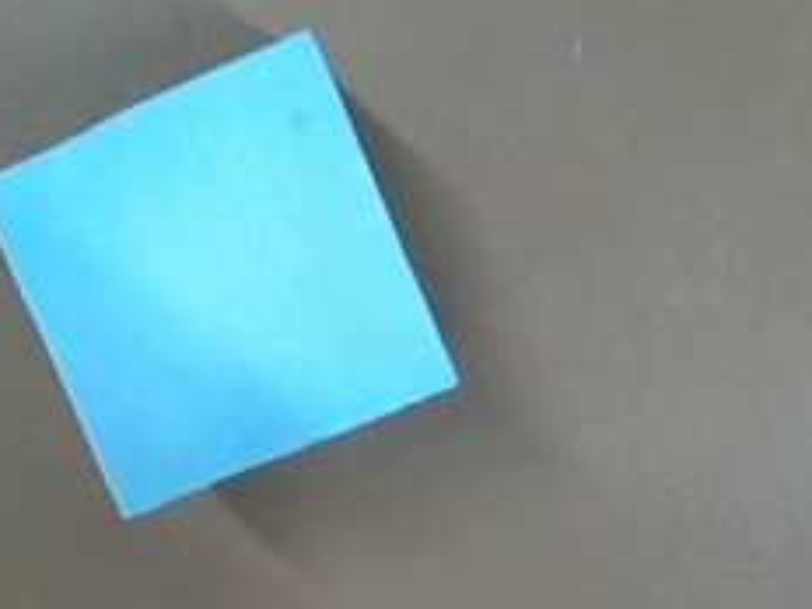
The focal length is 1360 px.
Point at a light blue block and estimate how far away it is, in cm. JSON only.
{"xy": [211, 267], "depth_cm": 21.9}
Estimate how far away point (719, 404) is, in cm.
28.0
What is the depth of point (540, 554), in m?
0.285
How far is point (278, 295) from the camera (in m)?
0.220
